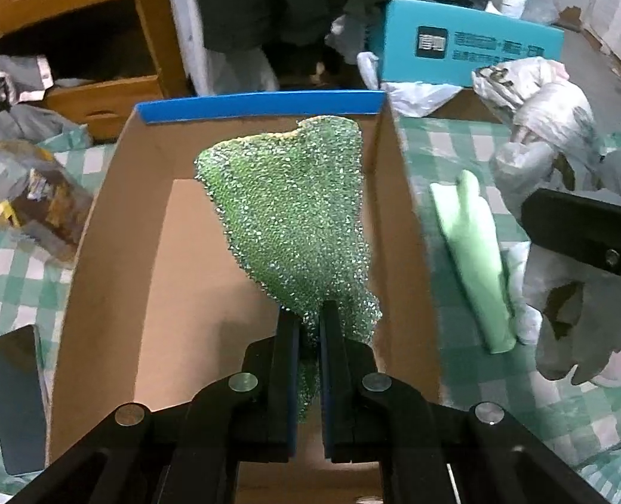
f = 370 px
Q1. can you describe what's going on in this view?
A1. a black two-fingered gripper is over an open cardboard box, with a sparkly green piece of material hanging between its fingers. the box sits on a green and white checked cloth with assorted clutter around it. a teal box and some wooden furniture are in the background.

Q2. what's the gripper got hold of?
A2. it's pinching a sparkly green piece of cloth-like material.

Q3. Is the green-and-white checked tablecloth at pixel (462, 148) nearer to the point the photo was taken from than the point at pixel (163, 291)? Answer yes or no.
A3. No.

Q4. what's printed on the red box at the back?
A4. it's teal, not red

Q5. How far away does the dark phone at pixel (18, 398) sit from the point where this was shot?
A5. ~10.2 inches.

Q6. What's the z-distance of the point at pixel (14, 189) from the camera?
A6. ~8.5 inches.

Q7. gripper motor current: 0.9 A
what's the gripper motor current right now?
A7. the gripper motor current is 0.9 A.

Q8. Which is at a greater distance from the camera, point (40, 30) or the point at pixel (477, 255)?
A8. Point (40, 30).

